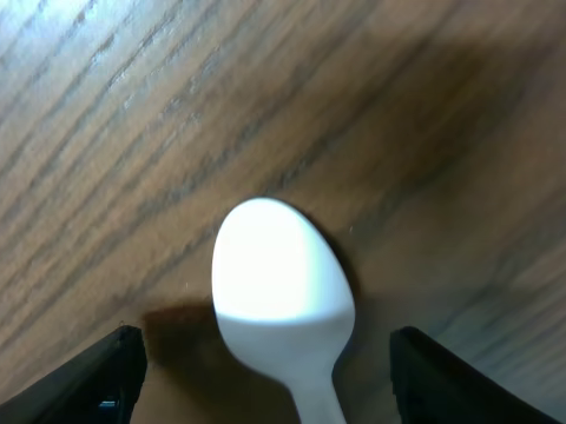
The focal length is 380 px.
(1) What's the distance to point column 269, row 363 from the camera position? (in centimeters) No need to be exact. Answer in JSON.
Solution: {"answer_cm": 10}
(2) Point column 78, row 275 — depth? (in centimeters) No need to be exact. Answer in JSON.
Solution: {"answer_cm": 9}
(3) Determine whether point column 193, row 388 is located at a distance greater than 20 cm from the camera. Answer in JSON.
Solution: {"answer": false}
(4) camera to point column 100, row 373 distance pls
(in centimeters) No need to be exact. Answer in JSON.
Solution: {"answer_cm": 7}
